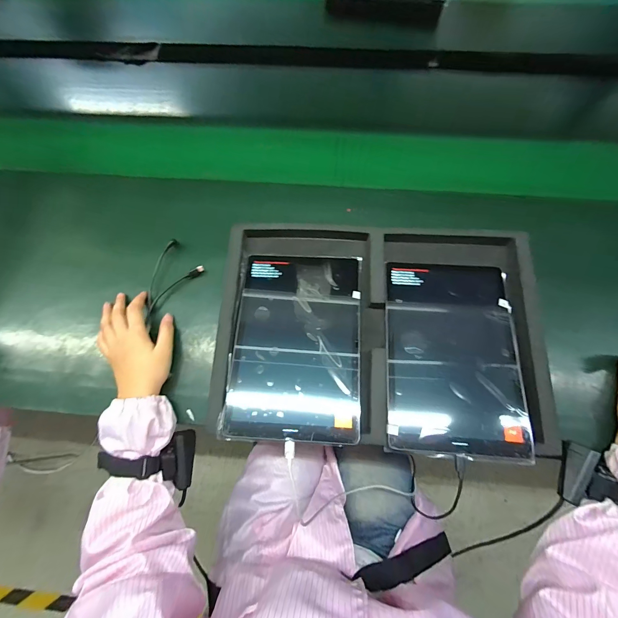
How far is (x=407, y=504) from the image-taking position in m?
0.520

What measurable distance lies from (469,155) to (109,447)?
1.291 m

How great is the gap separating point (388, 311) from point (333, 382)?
0.126 metres

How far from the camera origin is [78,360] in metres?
0.466

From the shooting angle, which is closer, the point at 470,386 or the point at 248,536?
the point at 470,386

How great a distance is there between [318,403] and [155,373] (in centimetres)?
22.0

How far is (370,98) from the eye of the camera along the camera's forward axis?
1036 millimetres

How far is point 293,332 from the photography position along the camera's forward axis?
441 millimetres

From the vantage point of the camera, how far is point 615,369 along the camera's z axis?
43.6 cm

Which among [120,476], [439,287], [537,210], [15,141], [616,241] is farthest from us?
[537,210]

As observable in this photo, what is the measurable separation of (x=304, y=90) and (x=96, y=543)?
3.819ft

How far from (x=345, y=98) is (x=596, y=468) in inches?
43.53

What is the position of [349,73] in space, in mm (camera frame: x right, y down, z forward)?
(122, -713, 965)

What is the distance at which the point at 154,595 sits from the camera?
26.9 centimetres

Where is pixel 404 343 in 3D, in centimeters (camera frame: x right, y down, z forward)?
(12.9, 4.6, 43.0)

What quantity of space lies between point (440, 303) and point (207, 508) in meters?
1.014

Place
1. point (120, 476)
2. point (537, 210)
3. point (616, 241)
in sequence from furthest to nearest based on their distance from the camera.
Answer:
point (537, 210) → point (616, 241) → point (120, 476)

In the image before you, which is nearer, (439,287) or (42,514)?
(439,287)

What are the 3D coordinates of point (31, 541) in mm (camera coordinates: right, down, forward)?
(-925, 775, 1061)

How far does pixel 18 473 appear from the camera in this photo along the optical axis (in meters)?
1.034

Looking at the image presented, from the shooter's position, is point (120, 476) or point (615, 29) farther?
point (615, 29)

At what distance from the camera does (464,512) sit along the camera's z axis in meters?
1.015

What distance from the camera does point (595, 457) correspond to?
377mm
